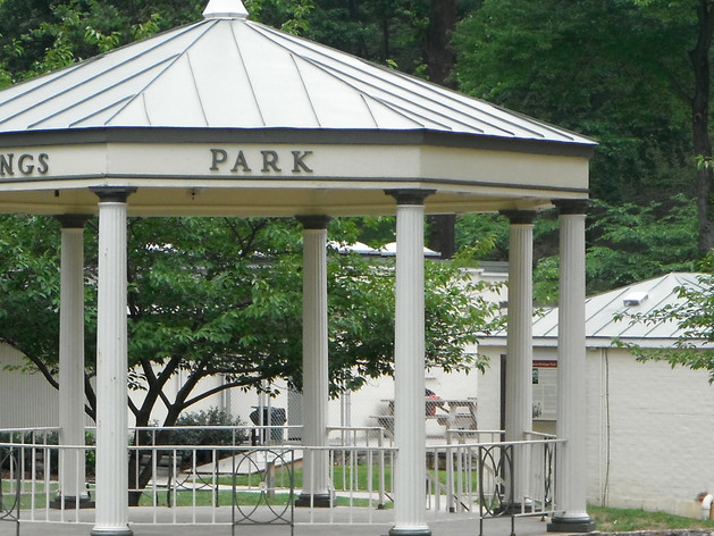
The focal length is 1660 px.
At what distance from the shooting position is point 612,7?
45.6m

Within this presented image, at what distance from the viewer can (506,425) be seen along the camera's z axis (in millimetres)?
15698

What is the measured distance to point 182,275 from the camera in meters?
19.5

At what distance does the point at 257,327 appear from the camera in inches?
757

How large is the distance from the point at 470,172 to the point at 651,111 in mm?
36373

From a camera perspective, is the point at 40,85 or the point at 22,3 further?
the point at 22,3

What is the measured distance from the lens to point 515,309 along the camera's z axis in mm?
15440

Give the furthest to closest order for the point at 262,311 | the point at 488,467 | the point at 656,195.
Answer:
the point at 656,195 > the point at 262,311 > the point at 488,467

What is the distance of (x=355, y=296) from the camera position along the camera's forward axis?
66.1ft

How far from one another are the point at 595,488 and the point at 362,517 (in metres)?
14.6

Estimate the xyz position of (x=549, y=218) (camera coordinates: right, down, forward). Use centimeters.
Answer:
(557, -142, 4813)

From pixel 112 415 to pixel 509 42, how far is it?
3457 cm

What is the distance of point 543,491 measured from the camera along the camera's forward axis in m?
14.5

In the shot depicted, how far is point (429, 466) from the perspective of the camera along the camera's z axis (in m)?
28.0

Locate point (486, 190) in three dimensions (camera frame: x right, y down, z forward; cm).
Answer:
(104, -63, 1345)

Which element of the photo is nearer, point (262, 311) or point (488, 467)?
point (488, 467)

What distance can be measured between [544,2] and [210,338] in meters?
29.3

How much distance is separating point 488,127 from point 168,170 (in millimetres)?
2841

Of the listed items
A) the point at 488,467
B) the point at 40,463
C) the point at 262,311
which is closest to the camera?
the point at 488,467

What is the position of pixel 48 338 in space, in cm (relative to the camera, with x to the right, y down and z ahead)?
(-362, 83, 1947)

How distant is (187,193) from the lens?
52.1 feet

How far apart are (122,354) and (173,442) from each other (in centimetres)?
1464

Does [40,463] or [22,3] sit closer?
[40,463]
